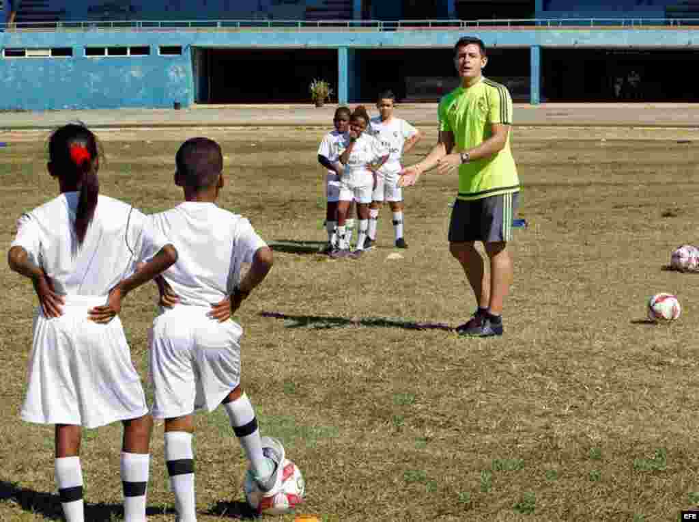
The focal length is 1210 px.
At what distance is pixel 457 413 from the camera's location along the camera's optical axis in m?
7.85

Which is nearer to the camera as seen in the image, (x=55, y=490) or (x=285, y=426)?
(x=55, y=490)

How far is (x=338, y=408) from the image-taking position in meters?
7.99

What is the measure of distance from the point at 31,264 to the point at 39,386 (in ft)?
1.75

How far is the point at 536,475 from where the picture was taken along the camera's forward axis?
6555mm

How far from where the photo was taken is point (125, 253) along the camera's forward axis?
5336mm

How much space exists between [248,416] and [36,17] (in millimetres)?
73371

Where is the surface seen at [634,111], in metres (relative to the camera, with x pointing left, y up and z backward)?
(-13.57, 7.10, -57.44)

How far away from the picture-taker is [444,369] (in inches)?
353

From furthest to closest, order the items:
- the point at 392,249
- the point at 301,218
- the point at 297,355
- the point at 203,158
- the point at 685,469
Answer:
the point at 301,218
the point at 392,249
the point at 297,355
the point at 685,469
the point at 203,158

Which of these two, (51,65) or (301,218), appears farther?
(51,65)

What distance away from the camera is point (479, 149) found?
31.6 ft

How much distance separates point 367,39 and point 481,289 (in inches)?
2275

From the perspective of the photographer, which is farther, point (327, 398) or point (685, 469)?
point (327, 398)

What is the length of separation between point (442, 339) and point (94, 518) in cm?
464

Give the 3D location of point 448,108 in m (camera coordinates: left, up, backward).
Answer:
(-0.83, 1.28, -10.11)

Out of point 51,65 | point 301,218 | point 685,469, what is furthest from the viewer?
point 51,65

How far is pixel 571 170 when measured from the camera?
28.2 meters

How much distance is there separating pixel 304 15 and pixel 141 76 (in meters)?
12.5

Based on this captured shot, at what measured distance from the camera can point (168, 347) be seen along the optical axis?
5.47 m

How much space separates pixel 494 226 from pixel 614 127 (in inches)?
1431

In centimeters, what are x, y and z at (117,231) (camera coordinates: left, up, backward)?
(102, 13, -529)

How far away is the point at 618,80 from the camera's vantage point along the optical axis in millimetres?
69812
